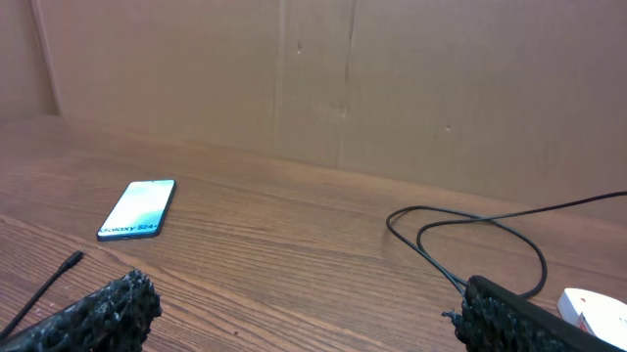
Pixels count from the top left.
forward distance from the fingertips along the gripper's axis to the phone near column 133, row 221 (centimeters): 29.5
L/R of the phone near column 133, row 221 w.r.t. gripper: left
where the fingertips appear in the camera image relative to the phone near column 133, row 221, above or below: below
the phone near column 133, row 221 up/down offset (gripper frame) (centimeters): 16.8 down
